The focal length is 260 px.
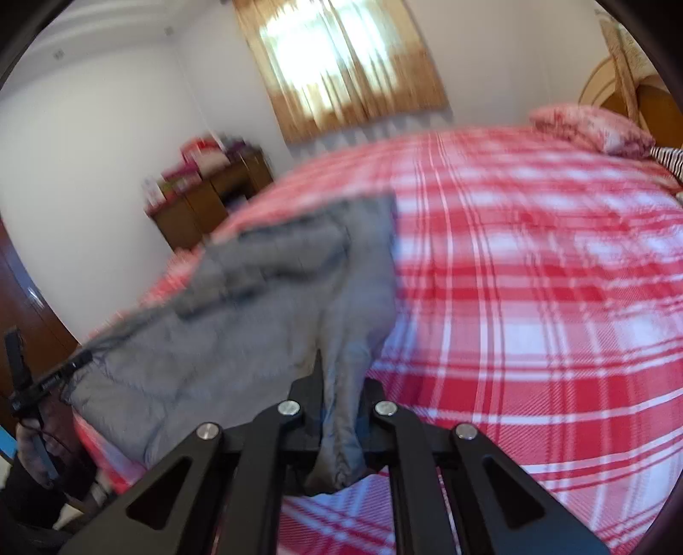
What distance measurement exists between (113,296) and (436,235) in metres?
2.203

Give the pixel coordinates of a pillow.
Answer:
[593, 128]

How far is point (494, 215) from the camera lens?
1.151 feet

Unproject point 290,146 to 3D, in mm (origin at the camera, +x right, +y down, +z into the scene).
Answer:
(-402, -1393, 2240)

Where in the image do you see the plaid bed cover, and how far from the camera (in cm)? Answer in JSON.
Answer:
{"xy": [534, 299], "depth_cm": 20.7}

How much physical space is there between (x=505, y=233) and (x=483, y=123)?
2023 mm

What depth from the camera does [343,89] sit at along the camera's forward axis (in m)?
1.696

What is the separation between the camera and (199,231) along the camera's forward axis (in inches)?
69.19

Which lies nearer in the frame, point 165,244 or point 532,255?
point 532,255

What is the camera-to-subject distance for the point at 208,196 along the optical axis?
178.4cm

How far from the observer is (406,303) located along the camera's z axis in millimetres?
271

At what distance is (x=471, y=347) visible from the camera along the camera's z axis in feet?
0.659

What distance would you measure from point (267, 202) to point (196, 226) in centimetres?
118.2

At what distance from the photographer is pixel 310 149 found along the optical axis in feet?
7.272

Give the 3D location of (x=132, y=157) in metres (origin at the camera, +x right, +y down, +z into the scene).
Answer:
(-1.743, -1.166, 1.563)

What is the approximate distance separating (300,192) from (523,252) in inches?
27.67

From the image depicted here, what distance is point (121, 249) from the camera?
1582mm

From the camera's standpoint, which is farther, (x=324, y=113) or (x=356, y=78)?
(x=324, y=113)
